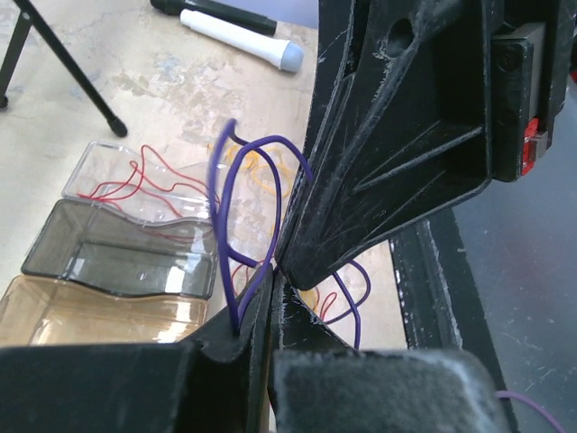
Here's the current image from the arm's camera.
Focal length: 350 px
Input: Give me the depth of the grey tray near (117, 257).
Output: 38.2 centimeters.
Input: Answer this for the image: point (378, 215) closer to the camera than the amber tray near (72, 312)? True or false?
Output: True.
Input: Is it point (93, 171) or point (511, 142) that's farther from the camera?
Output: Point (93, 171).
